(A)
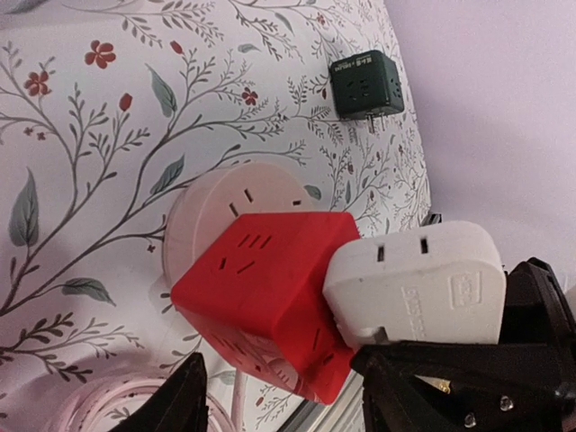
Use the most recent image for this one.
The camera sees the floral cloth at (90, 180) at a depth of 4.7 inches.
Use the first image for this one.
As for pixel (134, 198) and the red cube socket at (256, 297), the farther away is pixel (134, 198).
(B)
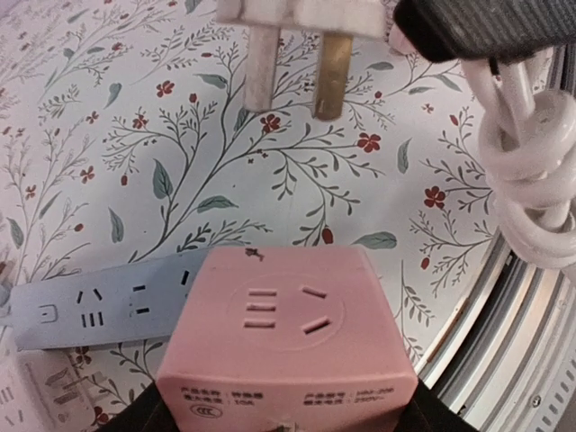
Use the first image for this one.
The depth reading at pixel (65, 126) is 4.3 inches.
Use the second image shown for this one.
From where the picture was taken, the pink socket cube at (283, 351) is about 2.5 inches away.
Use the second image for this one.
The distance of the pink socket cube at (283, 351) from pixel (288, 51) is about 9.6 inches.
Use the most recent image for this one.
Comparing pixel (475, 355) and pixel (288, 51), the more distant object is pixel (288, 51).
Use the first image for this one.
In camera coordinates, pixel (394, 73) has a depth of 10.8 inches.
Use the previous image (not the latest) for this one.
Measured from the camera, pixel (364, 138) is 13.3 inches away.
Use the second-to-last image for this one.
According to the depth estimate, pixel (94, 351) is 4.5 inches from the camera.
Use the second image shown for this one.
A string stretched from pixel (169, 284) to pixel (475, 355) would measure 8.2 inches.
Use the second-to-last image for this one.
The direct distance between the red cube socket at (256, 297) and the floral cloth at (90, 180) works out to 3.6 inches.
